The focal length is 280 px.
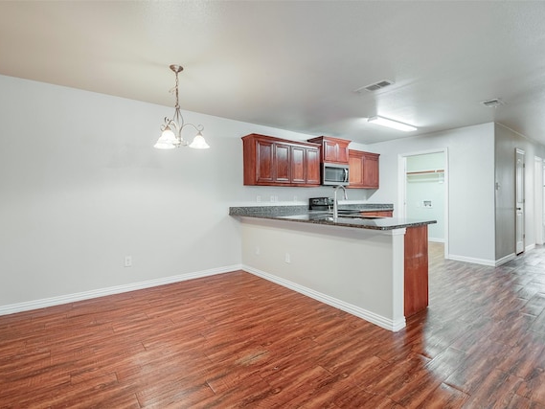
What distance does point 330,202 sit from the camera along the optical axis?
591 centimetres

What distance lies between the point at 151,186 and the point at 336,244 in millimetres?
2596

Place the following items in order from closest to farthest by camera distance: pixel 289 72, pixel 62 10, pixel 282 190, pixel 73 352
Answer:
pixel 62 10
pixel 73 352
pixel 289 72
pixel 282 190

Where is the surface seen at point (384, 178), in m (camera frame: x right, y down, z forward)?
(2.65, -0.61, 6.69)

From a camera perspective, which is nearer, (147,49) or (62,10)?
(62,10)

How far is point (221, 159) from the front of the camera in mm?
4530

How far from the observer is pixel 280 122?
4829 millimetres

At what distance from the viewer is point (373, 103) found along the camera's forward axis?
3.89 m

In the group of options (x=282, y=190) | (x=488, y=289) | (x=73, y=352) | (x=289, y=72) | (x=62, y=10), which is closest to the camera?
(x=62, y=10)

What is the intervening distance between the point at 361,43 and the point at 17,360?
3.76m

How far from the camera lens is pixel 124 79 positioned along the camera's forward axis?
3045 mm

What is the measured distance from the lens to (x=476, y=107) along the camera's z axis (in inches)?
161

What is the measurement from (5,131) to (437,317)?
16.2 feet

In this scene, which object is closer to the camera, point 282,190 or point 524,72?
point 524,72

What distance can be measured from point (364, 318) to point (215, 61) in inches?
115

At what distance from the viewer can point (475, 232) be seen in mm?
5099

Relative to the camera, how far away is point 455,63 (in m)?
2.73

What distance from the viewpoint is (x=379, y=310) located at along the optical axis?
8.95ft

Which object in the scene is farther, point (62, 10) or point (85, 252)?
point (85, 252)

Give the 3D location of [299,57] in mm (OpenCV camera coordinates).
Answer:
(247, -1363, 2601)

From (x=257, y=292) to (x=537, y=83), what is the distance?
407 cm

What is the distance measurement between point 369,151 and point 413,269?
176 inches

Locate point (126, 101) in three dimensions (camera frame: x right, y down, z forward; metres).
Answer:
(-1.93, -1.37, 3.65)
